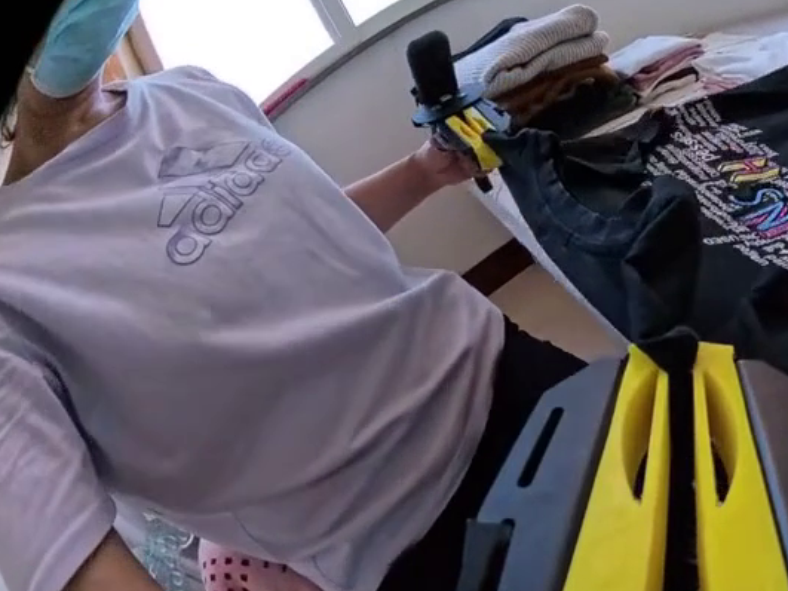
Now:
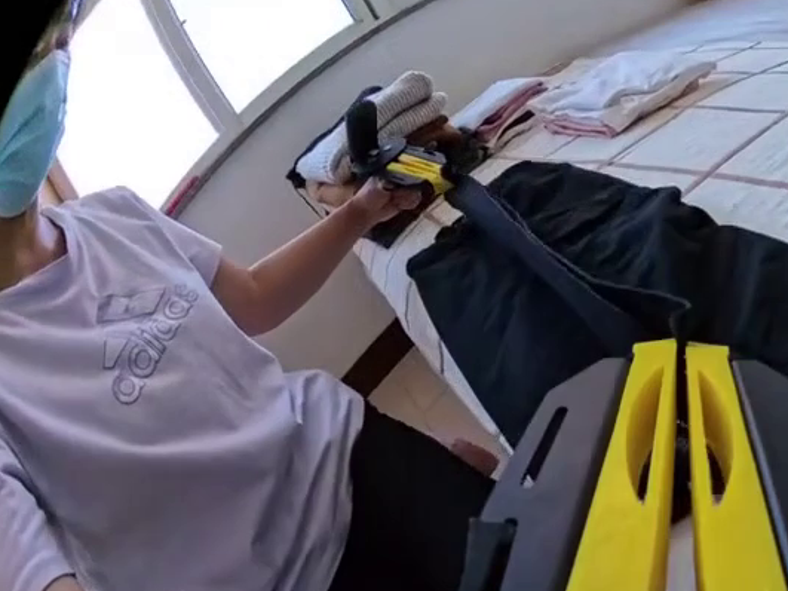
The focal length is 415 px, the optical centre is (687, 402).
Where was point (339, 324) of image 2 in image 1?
[440, 253]
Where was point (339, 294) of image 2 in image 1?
[445, 224]
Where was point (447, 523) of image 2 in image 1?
hidden
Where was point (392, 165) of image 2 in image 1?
moved
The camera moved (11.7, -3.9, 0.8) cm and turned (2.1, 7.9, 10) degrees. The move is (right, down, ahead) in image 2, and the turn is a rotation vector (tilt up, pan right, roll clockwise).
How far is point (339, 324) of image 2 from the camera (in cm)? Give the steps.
Same point in image 1: (440, 253)
Lens distortion: too large to triangulate
Depth by eye: about 129.4 cm
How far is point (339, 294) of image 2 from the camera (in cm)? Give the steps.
Same point in image 1: (445, 224)
Lens distortion: too large to triangulate
Depth by eye: about 123.6 cm
